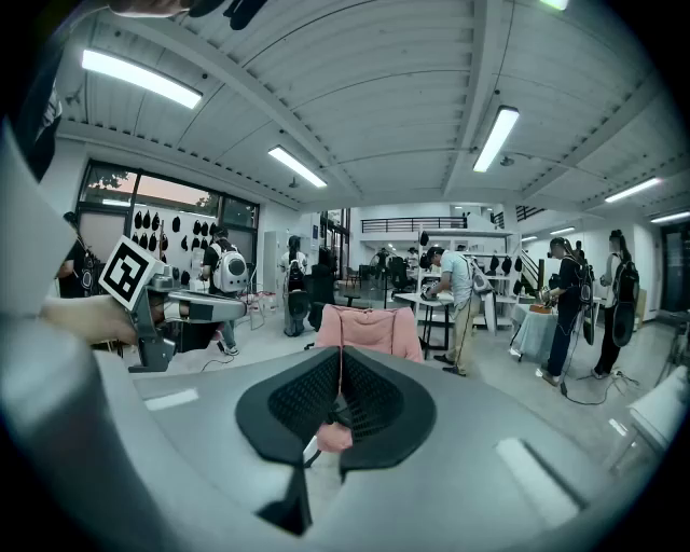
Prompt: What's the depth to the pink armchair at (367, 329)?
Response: 1.06 m

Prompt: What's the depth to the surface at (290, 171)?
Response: 2.80 m

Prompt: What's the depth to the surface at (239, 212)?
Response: 3.14 m

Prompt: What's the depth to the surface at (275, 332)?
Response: 2.49 m

